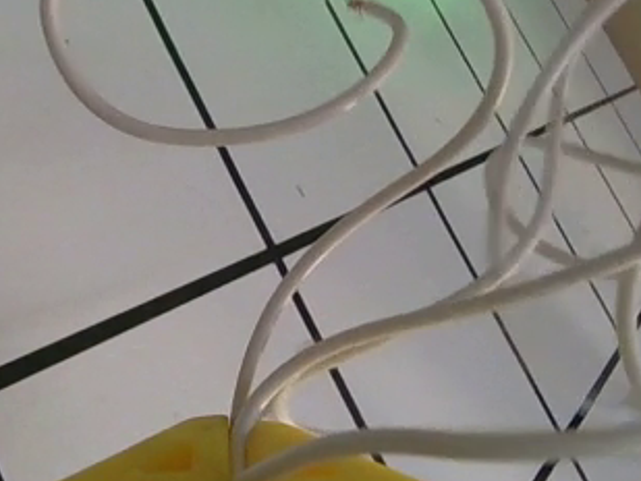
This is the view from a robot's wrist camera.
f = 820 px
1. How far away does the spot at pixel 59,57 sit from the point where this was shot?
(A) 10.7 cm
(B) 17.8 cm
(B)
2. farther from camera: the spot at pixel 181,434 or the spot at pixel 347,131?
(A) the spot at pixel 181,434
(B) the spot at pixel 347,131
(B)
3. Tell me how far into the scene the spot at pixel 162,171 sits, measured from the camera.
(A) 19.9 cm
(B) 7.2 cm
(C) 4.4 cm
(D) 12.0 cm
(A)
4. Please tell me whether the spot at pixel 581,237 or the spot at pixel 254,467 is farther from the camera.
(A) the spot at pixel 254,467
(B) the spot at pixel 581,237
(B)
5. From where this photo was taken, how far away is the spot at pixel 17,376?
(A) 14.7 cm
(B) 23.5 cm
(A)
